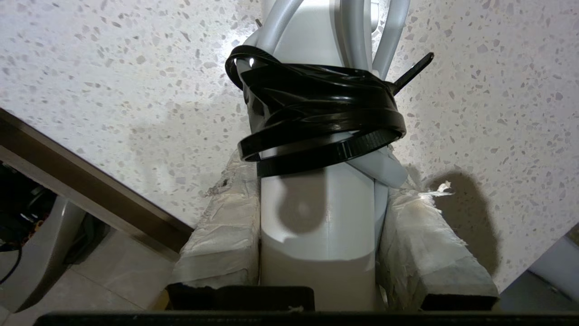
Q1. How far is point <40, 256> from where the picture was taken?
A1. 0.820 m.

Q2. Find the depth of point <29, 278>.
A2. 0.825 m.

Q3. Please report the distance between the lens and point <24, 215>.
A3. 0.820 m.

Q4. what depth is point <48, 269> at
A4. 0.835 m.

